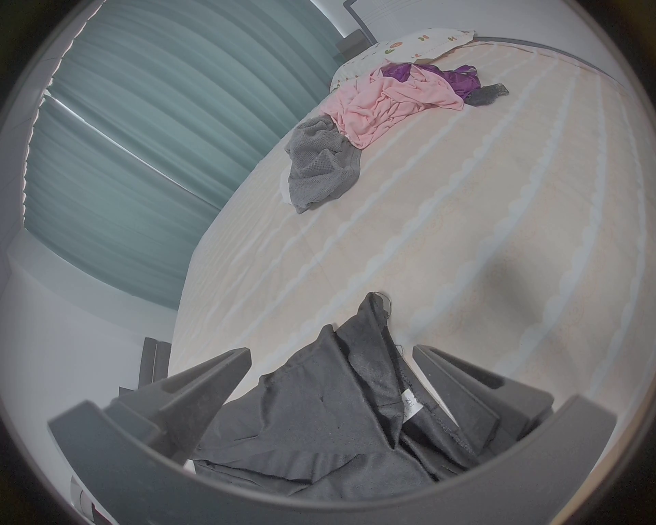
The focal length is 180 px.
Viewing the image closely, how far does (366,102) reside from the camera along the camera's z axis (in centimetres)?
26.9

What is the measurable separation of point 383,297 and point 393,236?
0.227 feet

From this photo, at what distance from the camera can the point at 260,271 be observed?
1.113 feet

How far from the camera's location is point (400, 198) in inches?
8.05

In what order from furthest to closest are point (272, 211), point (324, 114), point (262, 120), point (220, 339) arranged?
1. point (262, 120)
2. point (272, 211)
3. point (220, 339)
4. point (324, 114)

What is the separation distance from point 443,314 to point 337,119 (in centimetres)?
37.2

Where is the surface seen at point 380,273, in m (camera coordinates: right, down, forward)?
(0.055, 0.011, 0.183)

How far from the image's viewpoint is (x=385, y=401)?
0.12 meters

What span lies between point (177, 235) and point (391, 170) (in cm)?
188.7

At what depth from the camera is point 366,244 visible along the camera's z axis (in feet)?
0.69

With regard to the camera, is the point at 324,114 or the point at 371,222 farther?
the point at 324,114

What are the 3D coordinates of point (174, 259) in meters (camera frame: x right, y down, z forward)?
(-1.612, -0.032, 1.498)

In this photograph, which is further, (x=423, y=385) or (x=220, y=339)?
(x=220, y=339)

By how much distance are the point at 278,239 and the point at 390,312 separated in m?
0.26

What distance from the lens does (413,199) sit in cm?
19.2

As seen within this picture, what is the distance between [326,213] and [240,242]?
0.33m

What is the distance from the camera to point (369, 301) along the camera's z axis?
0.16 metres

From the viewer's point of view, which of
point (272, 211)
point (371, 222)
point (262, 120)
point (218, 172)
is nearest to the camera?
point (371, 222)

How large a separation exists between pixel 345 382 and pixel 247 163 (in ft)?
5.00

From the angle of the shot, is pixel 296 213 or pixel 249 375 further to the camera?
pixel 296 213

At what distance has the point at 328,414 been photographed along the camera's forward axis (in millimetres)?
137

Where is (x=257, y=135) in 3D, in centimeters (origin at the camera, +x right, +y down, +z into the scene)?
(-52.7, -94.9, 108.7)

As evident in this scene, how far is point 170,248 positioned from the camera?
139.7cm
